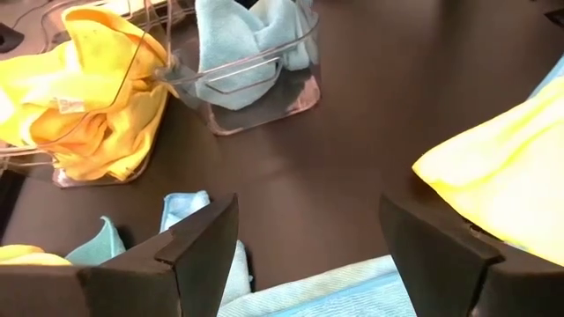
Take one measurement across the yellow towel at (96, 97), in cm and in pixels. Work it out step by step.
Real size ~ 19.1 cm
Edges: (22, 56), (155, 130)
Size in pixels = sqrt((155 - 22)**2 + (130 - 56)**2) = 152 px
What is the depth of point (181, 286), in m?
0.063
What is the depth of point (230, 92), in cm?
29.1
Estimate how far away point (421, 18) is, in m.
0.386
